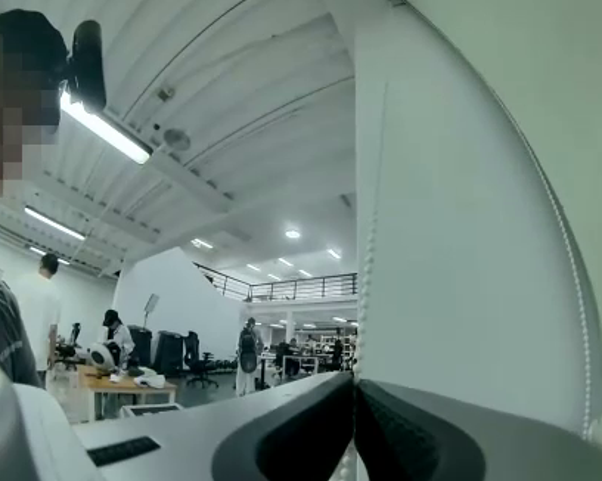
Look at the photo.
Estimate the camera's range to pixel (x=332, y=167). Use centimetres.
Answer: It's about 187.9 centimetres away.
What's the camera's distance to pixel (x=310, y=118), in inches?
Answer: Maybe 59.0 inches.
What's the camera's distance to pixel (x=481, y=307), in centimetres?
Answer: The depth is 14.4 centimetres.
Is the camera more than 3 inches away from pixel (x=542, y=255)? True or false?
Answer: true
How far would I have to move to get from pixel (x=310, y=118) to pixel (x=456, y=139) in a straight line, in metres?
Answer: The distance is about 1.468 metres.
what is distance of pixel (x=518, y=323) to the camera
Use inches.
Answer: The depth is 4.7 inches.
